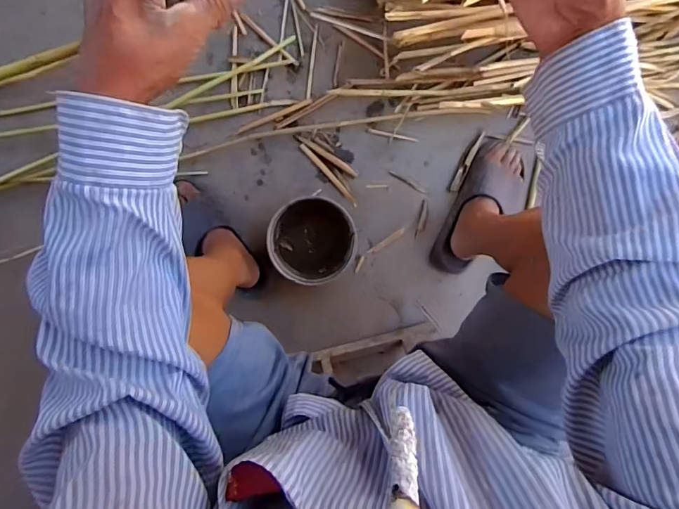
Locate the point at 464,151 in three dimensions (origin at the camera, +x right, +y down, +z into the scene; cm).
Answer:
(24.7, -20.3, 86.8)

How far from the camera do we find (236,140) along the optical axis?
2.766ft

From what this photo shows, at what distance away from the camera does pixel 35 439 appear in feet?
0.977

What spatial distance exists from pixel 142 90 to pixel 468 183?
0.694 meters

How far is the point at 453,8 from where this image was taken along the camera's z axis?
0.678 m

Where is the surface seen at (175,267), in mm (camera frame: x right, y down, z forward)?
(-133, 11, 356)

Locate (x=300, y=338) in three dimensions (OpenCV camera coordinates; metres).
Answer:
(-0.079, 0.170, 0.890)

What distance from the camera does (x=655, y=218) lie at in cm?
32.5

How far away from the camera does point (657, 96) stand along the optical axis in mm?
886

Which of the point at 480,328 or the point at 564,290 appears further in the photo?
the point at 480,328

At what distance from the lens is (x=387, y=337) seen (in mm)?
889

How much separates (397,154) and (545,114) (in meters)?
0.498

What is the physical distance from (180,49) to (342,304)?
655mm

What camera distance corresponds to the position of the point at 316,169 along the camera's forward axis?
0.855m

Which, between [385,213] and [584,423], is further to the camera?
[385,213]

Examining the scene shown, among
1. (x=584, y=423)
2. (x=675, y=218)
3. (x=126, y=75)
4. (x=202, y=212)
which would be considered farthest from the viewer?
(x=202, y=212)

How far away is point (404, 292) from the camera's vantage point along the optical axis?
893 mm

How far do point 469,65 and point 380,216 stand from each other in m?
0.317

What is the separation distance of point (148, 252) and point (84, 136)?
0.298ft

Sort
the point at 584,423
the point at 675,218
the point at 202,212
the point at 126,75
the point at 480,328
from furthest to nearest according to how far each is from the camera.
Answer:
the point at 202,212 > the point at 480,328 > the point at 584,423 > the point at 675,218 > the point at 126,75

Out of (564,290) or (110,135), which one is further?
(564,290)

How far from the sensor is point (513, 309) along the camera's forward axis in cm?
51.0

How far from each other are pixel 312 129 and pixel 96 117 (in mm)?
601
